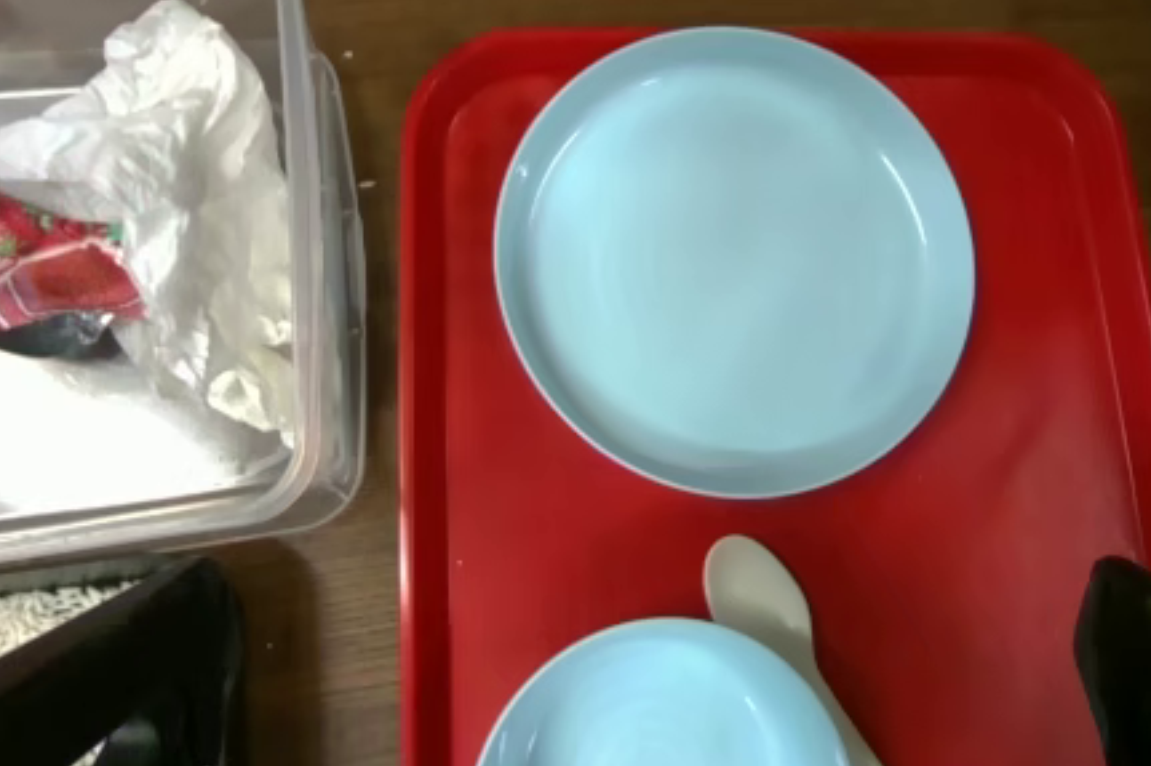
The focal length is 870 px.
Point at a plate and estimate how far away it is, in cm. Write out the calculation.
Pixel: (733, 252)
Endpoints: (495, 262), (973, 262)
Size in the image = 973 - 495 = 478 px
Real size ≈ 18.5 cm
Depth = focal length · real size / size in the image = 870 · 18.5 / 478 = 33.7 cm
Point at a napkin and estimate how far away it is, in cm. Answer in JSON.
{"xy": [182, 161], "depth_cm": 26.1}
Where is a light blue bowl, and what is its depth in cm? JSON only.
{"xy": [639, 708], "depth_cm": 29.6}
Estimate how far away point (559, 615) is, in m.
0.311
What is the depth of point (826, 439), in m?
0.331
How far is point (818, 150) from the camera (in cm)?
36.1
